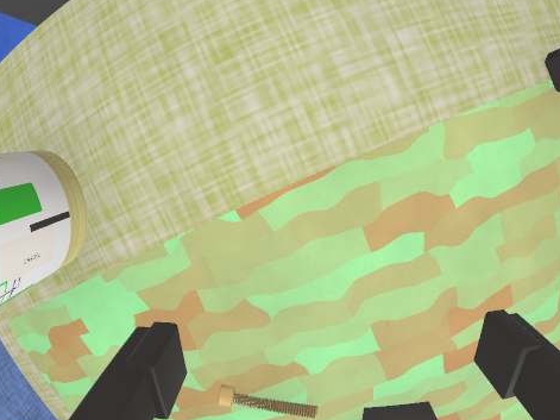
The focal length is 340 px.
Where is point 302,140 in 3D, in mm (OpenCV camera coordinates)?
(10, -30, 142)

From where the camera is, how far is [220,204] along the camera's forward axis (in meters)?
0.15

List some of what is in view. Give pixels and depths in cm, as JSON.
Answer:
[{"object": "bolt", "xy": [271, 403], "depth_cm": 16.1}]

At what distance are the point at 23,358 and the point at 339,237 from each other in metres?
0.24

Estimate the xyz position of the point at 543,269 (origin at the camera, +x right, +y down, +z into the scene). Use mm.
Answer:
(150, 33, 147)

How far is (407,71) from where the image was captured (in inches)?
5.25

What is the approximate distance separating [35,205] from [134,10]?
0.10m

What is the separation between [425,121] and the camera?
137 millimetres

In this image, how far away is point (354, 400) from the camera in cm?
16.7

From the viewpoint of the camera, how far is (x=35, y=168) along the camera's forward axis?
4.88 inches

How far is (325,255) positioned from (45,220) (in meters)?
0.13

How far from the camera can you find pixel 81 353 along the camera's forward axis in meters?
0.17

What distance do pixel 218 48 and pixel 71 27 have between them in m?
0.09

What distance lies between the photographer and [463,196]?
0.14m

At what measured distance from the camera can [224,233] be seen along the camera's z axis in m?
0.15
